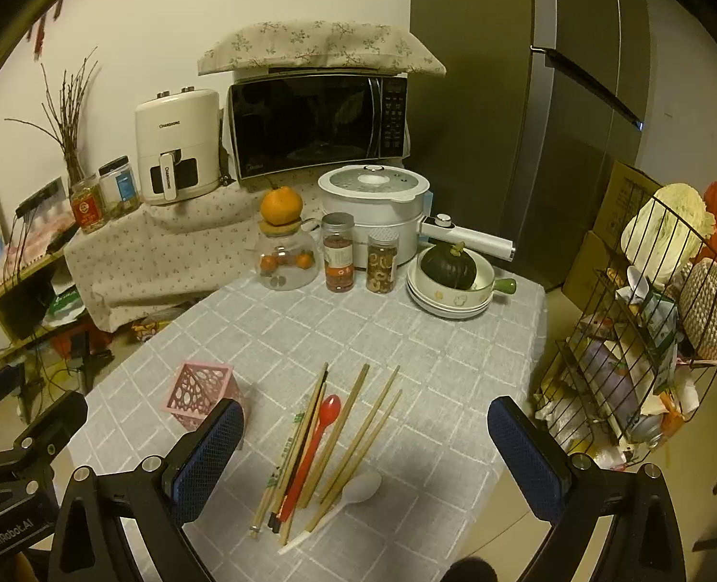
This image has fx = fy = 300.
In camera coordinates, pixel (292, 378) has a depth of 423 mm.
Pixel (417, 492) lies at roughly 288 mm from the camera.
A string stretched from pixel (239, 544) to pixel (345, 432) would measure 208 mm.
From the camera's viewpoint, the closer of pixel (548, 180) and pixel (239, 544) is pixel (239, 544).
